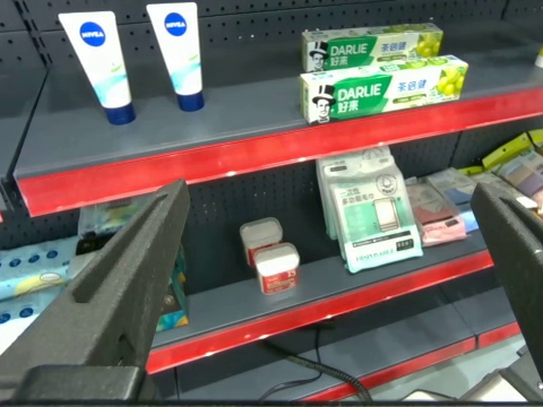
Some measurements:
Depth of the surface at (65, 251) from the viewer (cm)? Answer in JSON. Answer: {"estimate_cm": 77.1}
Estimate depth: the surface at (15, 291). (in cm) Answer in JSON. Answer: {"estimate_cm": 75.0}
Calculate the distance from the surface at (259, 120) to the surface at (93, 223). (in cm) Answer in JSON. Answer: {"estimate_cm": 41.4}
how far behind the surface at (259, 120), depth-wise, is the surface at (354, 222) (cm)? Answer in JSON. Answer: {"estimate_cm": 32.5}
